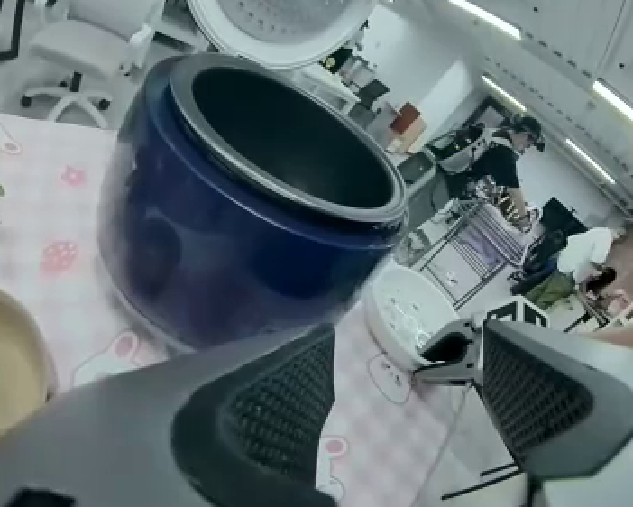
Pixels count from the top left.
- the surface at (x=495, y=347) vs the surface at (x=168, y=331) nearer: the surface at (x=495, y=347)
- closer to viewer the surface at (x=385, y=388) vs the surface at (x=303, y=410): the surface at (x=303, y=410)
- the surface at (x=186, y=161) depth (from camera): 14.1 centimeters
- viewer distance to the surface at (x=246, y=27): 24.9 centimeters
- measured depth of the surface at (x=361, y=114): 457.7 centimeters
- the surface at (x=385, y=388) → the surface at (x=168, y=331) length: 29.2 centimeters
